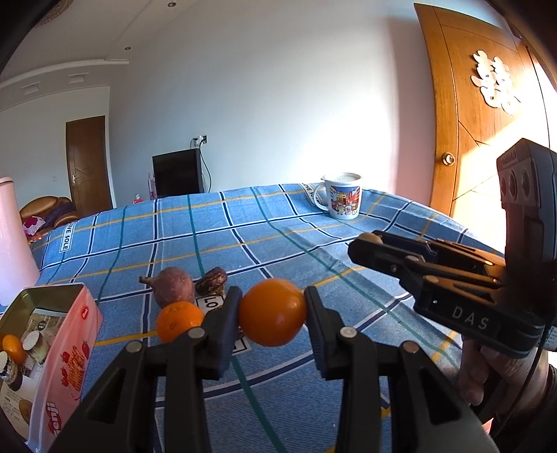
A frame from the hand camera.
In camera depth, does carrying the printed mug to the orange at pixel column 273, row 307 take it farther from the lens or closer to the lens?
closer
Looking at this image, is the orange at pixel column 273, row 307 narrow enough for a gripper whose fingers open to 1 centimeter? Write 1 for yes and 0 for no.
0
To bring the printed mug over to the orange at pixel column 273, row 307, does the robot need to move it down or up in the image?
down
